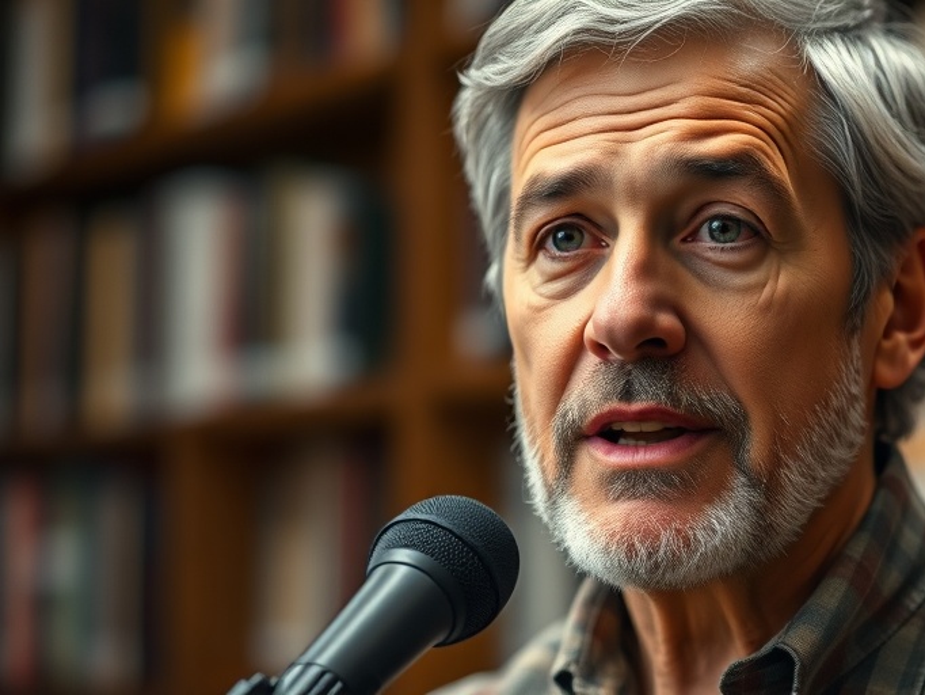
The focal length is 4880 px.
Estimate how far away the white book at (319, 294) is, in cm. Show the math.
Opposite edges: (304, 165), (313, 396)
Actual span ≈ 11.0 cm
Span in the image = √((313 - 304)² + (396 - 165)²) = 231 px
Depth = focal length × actual span / span in the image = 4880 × 11.0 / 231 = 232.4 cm
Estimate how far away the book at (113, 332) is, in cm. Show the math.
Opposite edges: (111, 209), (108, 430)
Actual span ≈ 11.6 cm
Span in the image = √((111 - 108)² + (430 - 209)²) = 221 px
Depth = focal length × actual span / span in the image = 4880 × 11.6 / 221 = 256.1 cm
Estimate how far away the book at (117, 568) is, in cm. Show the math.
Opposite edges: (119, 469), (116, 693)
Actual span ≈ 11.6 cm
Span in the image = √((119 - 116)² + (693 - 469)²) = 224 px
Depth = focal length × actual span / span in the image = 4880 × 11.6 / 224 = 252.7 cm
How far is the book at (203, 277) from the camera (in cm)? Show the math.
Opposite edges: (197, 170), (197, 413)
Actual span ≈ 12.0 cm
Span in the image = 413 - 170 = 243 px
Depth = focal length × actual span / span in the image = 4880 × 12.0 / 243 = 241.0 cm
